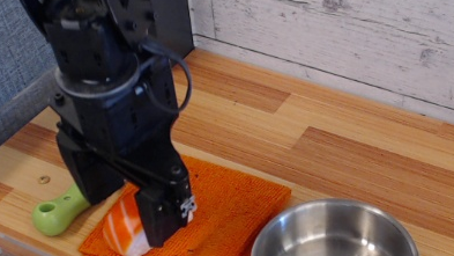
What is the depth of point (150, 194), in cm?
37.1
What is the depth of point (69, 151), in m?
0.397
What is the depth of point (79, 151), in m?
0.400
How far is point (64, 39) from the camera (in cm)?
32.1
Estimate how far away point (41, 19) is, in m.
0.325
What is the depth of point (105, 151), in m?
0.371
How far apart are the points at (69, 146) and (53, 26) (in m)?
0.098
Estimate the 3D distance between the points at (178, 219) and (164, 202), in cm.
3.7
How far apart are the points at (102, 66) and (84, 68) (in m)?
0.010
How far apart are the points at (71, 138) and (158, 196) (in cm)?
7.1
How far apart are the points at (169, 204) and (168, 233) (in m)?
0.034
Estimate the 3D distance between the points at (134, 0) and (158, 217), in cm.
11.4
